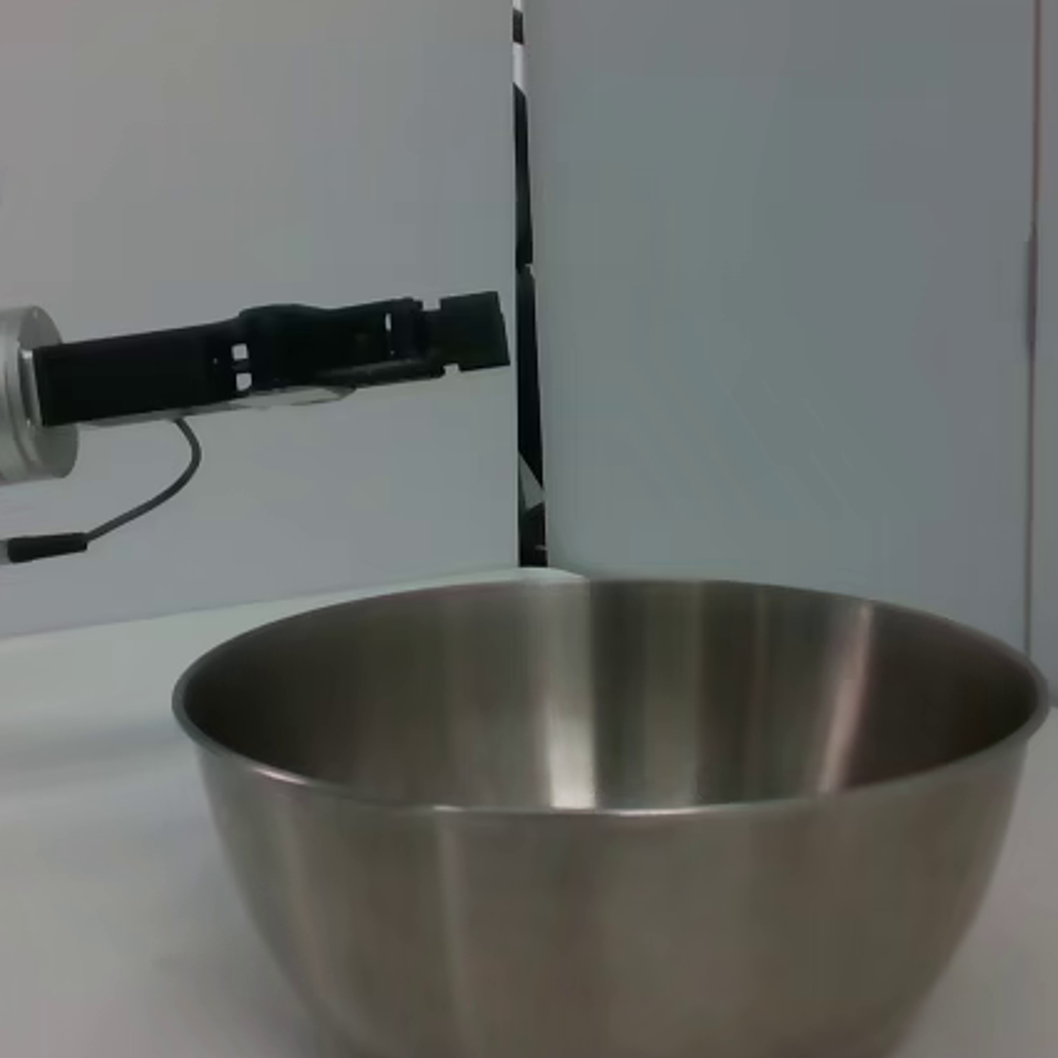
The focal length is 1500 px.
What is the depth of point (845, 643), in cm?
46.4
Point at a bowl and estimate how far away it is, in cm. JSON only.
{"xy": [611, 827], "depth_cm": 29.3}
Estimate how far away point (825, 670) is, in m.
0.468
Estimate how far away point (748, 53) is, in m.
0.785
